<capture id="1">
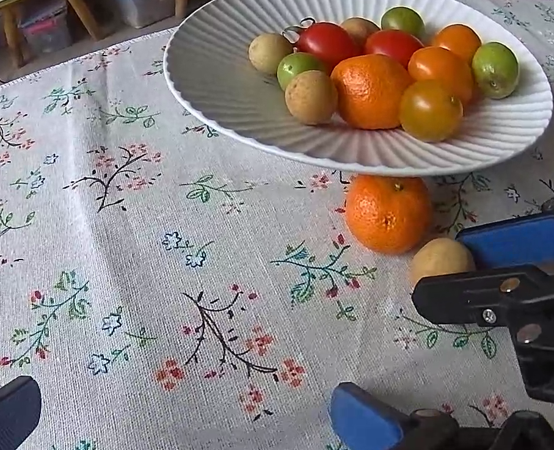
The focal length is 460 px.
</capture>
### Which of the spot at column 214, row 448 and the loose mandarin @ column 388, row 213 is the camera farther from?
Of the spot at column 214, row 448 and the loose mandarin @ column 388, row 213, the more distant from the viewpoint is the loose mandarin @ column 388, row 213.

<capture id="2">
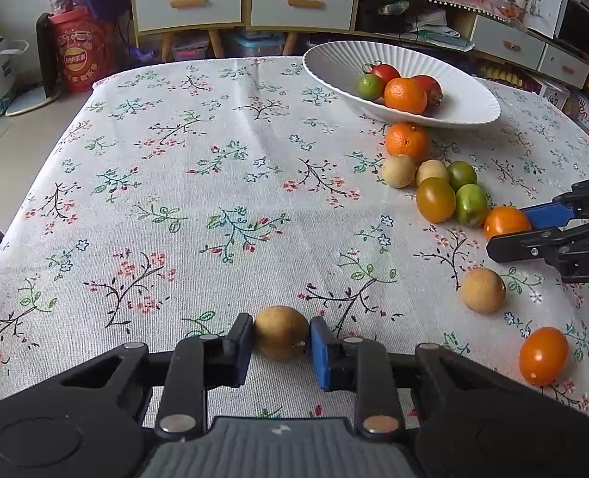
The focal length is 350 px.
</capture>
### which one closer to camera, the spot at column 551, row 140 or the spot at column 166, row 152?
Between the spot at column 551, row 140 and the spot at column 166, row 152, the one more in the foreground is the spot at column 166, row 152.

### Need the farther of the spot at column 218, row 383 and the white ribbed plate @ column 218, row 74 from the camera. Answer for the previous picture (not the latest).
Of the spot at column 218, row 383 and the white ribbed plate @ column 218, row 74, the camera is farther from the white ribbed plate @ column 218, row 74.

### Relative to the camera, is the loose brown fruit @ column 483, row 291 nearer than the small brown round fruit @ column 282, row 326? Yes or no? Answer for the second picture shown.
no

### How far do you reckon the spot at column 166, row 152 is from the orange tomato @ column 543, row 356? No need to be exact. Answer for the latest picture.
As the crow flies, the spot at column 166, row 152 to the orange tomato @ column 543, row 356 is 294 mm.

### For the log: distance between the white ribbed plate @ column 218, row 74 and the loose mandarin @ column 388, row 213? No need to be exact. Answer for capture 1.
The distance separating the white ribbed plate @ column 218, row 74 and the loose mandarin @ column 388, row 213 is roughly 119 mm.

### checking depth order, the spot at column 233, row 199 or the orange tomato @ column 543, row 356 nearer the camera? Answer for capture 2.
Measured from the camera, the closer of the spot at column 233, row 199 and the orange tomato @ column 543, row 356 is the orange tomato @ column 543, row 356.

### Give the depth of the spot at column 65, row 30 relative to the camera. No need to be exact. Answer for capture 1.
Relative to the camera, the spot at column 65, row 30 sits at a depth of 1006 mm.

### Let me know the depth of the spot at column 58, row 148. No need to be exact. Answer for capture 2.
The camera sees the spot at column 58, row 148 at a depth of 266 mm.

